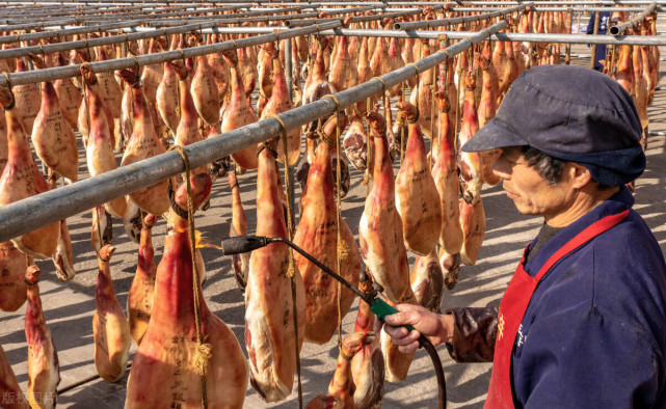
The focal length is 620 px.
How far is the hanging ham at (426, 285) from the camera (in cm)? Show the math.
Endpoints: (430, 254), (438, 312)
Real size ≈ 36.9 cm
Size in pixels = √((438 − 430)² + (312 − 254)²) = 59 px
Depth = focal length × real size / size in pixels = 620 × 36.9 / 59 = 387.8 cm
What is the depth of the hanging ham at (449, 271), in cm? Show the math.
Endpoints: (442, 249), (446, 289)
Real size ≈ 29.8 cm
Size in pixels = √((446 − 442)² + (289 − 249)²) = 40 px
Depth = focal length × real size / size in pixels = 620 × 29.8 / 40 = 461.9 cm
